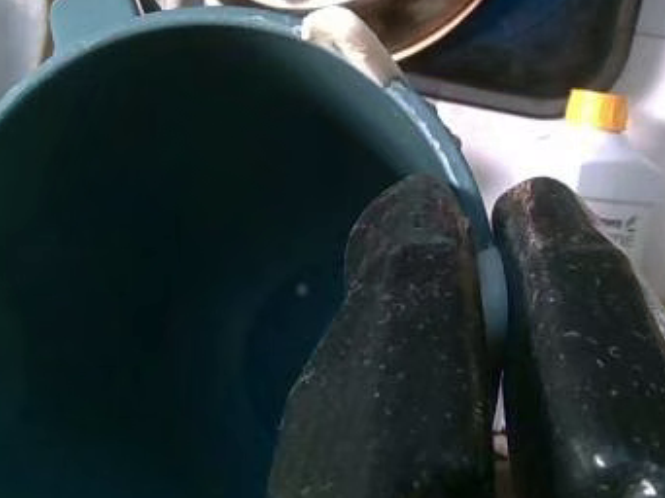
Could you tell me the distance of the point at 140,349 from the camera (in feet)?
0.523

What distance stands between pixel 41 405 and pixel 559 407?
9.2 centimetres

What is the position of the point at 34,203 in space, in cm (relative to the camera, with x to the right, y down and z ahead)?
(-4.6, -0.7, 12.6)

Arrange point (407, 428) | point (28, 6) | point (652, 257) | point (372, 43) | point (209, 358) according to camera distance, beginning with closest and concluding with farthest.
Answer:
point (407, 428), point (372, 43), point (209, 358), point (652, 257), point (28, 6)

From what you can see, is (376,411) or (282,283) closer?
(376,411)

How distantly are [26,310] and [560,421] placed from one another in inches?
3.76

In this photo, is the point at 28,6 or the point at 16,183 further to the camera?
the point at 28,6

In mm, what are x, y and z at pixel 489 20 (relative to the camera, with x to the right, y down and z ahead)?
(104, -152, 502)

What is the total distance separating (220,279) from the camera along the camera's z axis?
0.583 feet

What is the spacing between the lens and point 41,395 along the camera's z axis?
12.9 cm

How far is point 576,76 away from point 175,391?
1.373 feet

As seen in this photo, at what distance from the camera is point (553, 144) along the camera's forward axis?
0.486 meters

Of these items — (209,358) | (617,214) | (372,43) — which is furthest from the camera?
(617,214)

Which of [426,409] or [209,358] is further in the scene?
[209,358]

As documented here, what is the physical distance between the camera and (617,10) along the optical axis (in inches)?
19.36

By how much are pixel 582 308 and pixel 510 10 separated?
470mm

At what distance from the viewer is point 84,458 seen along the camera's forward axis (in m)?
0.129

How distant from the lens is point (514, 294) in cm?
7.9

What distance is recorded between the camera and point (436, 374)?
0.062 m

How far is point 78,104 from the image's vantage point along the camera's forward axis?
0.392ft

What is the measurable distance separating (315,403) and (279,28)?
6.4 cm

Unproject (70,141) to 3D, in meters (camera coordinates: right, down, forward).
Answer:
(-0.040, -0.017, 0.124)

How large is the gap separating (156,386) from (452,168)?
0.085 metres
